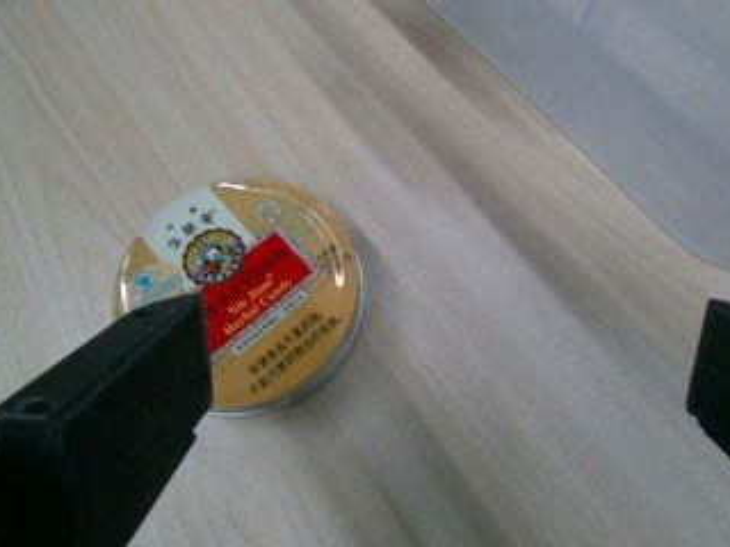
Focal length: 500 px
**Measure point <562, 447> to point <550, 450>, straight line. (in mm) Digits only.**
3

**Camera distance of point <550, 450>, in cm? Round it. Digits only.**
14

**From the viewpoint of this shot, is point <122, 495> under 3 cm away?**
No.

